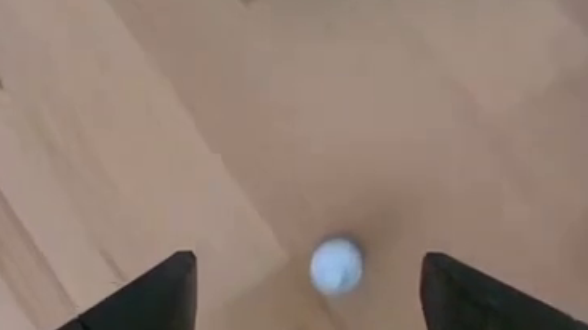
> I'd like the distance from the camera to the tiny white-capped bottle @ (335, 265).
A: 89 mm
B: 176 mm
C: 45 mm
B
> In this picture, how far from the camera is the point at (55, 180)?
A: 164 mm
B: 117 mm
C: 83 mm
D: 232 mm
D
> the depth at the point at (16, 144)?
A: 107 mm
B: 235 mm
B
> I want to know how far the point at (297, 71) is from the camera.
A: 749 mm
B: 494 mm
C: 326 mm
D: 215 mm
D
